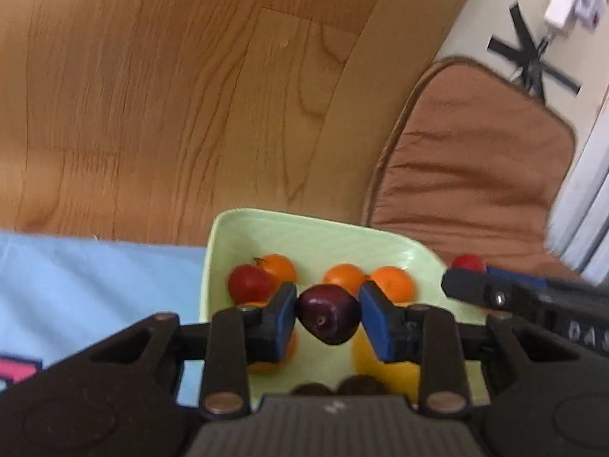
**Question:** If you kept only the pixel columns with index below width / 2, would the white power strip at (572,2) still be visible?
**Answer:** No.

**Question:** Measuring x from the photo's centre, increasing to the left, is the wooden board at (149,58)'s horizontal error negative or positive?
**Answer:** Positive.

**Question:** If the white power strip at (572,2) were moved slightly leftward in the frame, would it get farther from the red tomato at (248,282) in the image?
**Answer:** No.

